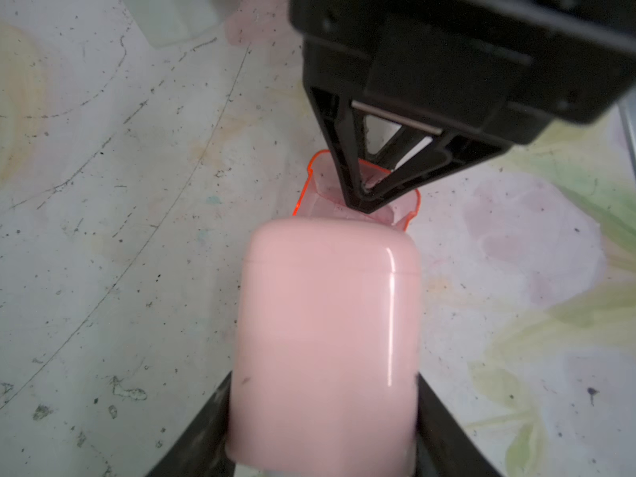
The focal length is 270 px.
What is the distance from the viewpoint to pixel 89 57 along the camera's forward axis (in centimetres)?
18.4

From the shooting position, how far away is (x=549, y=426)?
0.444 ft

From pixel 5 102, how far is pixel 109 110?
7.5cm

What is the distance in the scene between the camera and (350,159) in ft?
0.364

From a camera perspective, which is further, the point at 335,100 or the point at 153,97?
the point at 153,97

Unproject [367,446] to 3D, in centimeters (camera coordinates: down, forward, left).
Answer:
(4.9, 6.8, -1.2)

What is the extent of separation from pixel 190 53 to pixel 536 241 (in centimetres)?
24.2

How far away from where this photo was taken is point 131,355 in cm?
15.3

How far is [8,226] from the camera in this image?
0.554 feet

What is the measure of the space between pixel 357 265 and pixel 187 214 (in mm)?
128

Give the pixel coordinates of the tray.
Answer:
[408,206]

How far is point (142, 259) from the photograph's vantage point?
161 millimetres

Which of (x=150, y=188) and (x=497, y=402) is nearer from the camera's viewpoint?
(x=497, y=402)

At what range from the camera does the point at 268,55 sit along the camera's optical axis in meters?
0.175

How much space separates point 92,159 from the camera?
0.565ft

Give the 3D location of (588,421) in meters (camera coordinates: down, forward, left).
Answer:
(0.086, 0.135, -0.136)

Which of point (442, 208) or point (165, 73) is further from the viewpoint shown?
point (165, 73)

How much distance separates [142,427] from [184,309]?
60 mm
